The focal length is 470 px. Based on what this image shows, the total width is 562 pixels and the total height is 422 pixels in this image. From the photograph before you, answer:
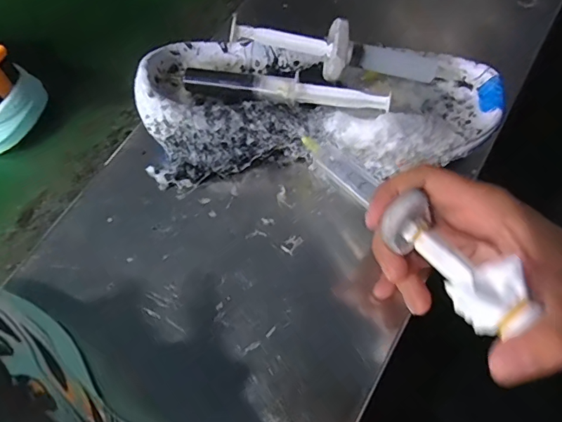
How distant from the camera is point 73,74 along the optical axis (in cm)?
41.7

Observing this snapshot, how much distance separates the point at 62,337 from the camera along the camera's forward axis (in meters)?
0.282

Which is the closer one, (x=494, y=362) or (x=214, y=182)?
(x=494, y=362)

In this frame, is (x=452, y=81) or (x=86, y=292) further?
(x=452, y=81)

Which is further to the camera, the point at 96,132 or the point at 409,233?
the point at 96,132

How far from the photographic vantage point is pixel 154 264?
31.0 cm

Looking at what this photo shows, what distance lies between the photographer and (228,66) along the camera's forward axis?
344 mm

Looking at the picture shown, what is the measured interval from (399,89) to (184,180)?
16.8 cm

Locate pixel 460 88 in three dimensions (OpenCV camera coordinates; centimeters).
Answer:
(12.9, -8.7, 33.6)

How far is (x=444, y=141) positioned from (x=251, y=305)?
0.535ft

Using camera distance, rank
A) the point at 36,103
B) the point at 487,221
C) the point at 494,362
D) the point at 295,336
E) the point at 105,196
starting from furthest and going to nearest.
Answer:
the point at 36,103 → the point at 105,196 → the point at 295,336 → the point at 487,221 → the point at 494,362

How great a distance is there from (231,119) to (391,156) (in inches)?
4.23

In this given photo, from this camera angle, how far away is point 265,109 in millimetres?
299

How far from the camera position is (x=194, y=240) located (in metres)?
0.317

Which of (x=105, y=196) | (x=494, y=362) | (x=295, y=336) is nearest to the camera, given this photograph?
(x=494, y=362)

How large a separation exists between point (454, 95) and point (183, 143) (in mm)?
194

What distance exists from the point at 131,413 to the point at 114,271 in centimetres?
8.9

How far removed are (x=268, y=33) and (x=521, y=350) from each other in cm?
23.9

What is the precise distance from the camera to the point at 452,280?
0.225 metres

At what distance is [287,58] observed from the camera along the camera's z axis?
34.6cm

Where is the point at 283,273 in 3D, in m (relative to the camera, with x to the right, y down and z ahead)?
(0.002, 0.041, 0.308)

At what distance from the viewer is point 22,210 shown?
0.352m

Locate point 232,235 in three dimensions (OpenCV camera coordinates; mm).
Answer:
(-33, 17, 318)
